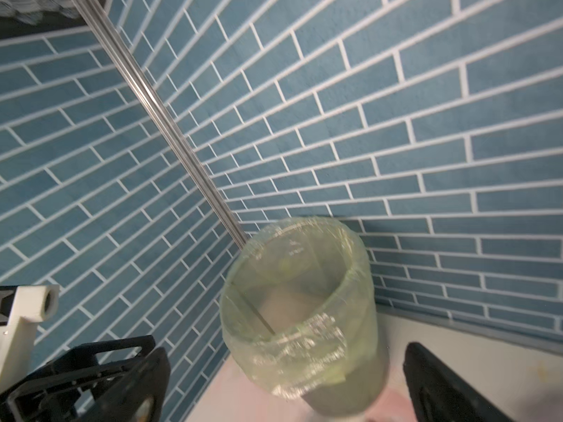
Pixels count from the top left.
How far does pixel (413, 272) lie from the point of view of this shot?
19.6 in
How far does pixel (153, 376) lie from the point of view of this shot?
3.2 in
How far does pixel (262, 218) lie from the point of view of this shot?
27.8 in
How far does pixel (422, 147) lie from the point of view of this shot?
13.8 in
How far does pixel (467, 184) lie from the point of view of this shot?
13.5 in
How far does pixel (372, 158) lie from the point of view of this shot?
15.9 in
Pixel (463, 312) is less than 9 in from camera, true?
nope
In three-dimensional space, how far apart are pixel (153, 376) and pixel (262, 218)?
24.6 in
